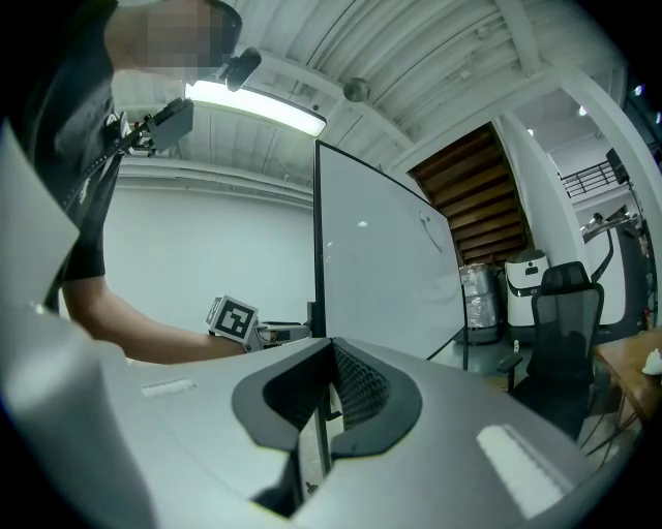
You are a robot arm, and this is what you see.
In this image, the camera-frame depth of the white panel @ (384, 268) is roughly 0.5 m.
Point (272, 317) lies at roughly 1.8 m from the camera.
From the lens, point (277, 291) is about 1.9 m away.
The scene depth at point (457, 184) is 1.7 m.
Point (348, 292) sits 0.4 m from the camera.
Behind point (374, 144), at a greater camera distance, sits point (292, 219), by 0.7 m.
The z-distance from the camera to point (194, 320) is 1.3 m.
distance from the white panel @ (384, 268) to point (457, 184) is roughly 2.2 m
